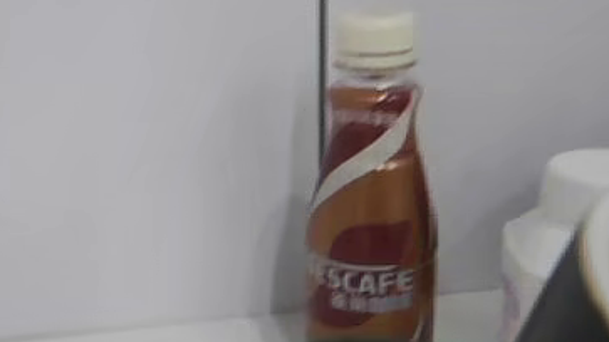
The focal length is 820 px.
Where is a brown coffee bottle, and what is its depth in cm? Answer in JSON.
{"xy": [371, 230], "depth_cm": 32.9}
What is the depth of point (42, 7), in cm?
36.0
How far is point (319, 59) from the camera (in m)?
0.39
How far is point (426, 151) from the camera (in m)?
0.42
